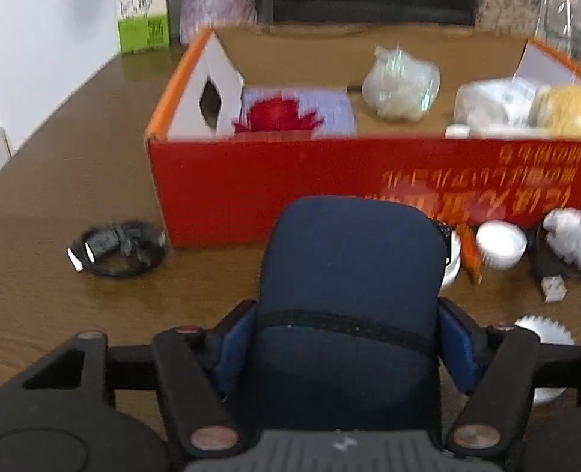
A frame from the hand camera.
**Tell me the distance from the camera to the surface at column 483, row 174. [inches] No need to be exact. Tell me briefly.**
Maybe 9 inches.

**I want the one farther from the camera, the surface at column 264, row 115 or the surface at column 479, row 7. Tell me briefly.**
The surface at column 479, row 7 is the farther one.

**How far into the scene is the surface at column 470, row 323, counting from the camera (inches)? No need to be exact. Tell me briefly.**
Looks like 5 inches.

